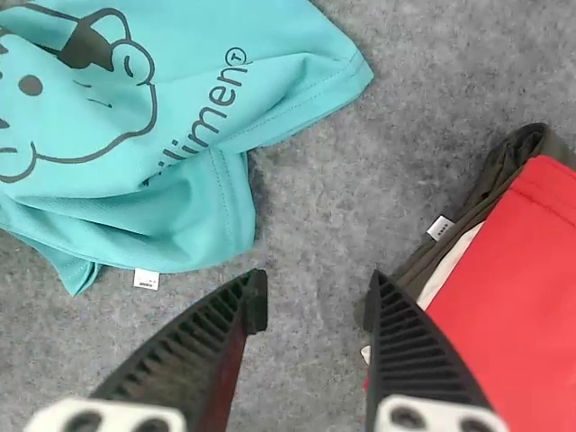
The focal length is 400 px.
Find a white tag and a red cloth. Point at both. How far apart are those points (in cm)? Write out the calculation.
White tag: at (443, 224), depth ≈ 25.2 cm
Red cloth: at (505, 306), depth ≈ 20.5 cm
Gap across the image ≈ 4.2 cm
Depth gap = 25.2 − 20.5 = 4.7 cm
Straight-line distance = √(gap across the image² + depth gap²) = √(4.2² + 4.7²) = 6.3 cm
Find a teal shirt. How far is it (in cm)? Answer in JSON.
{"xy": [137, 103], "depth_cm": 22.6}
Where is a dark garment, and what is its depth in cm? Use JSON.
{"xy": [533, 139], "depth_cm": 23.7}
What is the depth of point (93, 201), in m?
0.228
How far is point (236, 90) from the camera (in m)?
0.222
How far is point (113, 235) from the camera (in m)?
0.235
